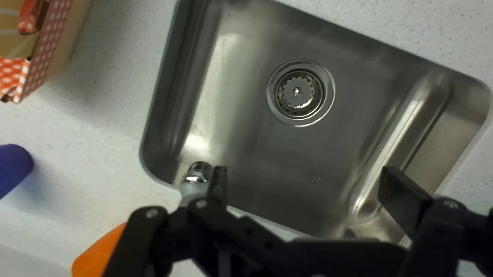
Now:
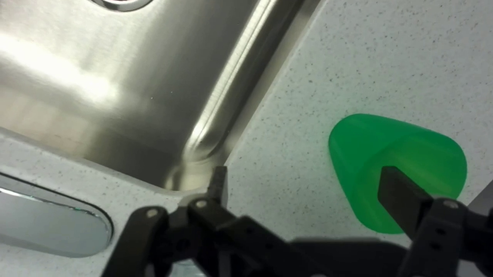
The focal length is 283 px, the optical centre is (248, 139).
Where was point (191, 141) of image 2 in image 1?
[353, 209]
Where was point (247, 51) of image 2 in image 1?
[396, 145]
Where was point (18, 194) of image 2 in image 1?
hidden
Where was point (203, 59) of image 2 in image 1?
[359, 150]
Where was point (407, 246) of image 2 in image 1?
on the gripper
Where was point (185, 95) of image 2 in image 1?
[346, 175]
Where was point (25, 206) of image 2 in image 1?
hidden
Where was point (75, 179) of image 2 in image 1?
hidden
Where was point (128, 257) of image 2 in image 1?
on the gripper
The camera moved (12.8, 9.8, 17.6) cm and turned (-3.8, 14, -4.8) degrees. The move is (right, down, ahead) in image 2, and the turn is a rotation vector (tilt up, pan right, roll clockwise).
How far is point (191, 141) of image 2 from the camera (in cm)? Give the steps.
Same point in image 1: (353, 209)
Lens distortion: small
With the camera's turn undone = (353, 209) rotated by (3.8, -14, 4.8) degrees = (274, 191)
Disparity in x = 274 - 191 = 83 px
Pixels from centre = 274 - 248 = 26 px
Depth = (focal length * move right - pixels from centre * move ahead) / disparity = (283 * 12.8 - 26 * 17.6) / 83 = (3622.4 - 457.6) / 83 = 3164.8 / 83 = 38.1 cm
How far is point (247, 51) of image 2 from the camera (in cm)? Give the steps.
Same point in image 1: (396, 145)
Lens distortion: small
With the camera's turn undone = (396, 145) rotated by (3.8, -14, 4.8) degrees = (316, 135)
Disparity in y = 135 - 51 = 84 px
Pixels from centre = 135 - 139 = -4 px
Depth = (focal length * move down - pixels from centre * move ahead) / disparity = (283 * 9.8 - (-4) * 17.6) / 84 = (2773.4 - (-70.4)) / 84 = 2843.8 / 84 = 33.9 cm
